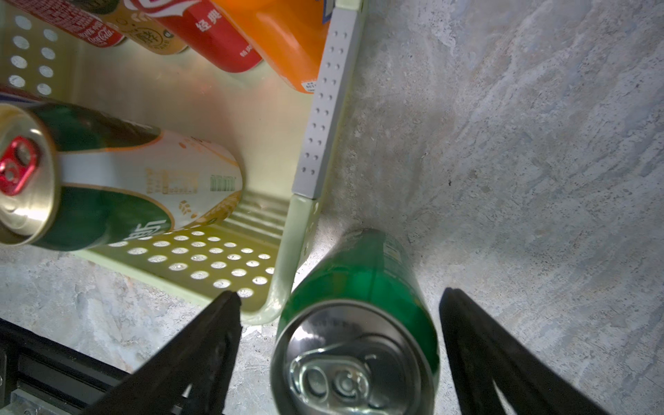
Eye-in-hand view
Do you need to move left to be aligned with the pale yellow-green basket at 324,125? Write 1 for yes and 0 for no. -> 1
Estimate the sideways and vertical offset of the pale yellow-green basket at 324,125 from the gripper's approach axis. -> 1.1 cm to the left, 6.9 cm up
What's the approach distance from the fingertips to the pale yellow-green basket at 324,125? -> 5.6 cm
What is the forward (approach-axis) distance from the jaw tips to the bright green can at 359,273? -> 0.5 cm
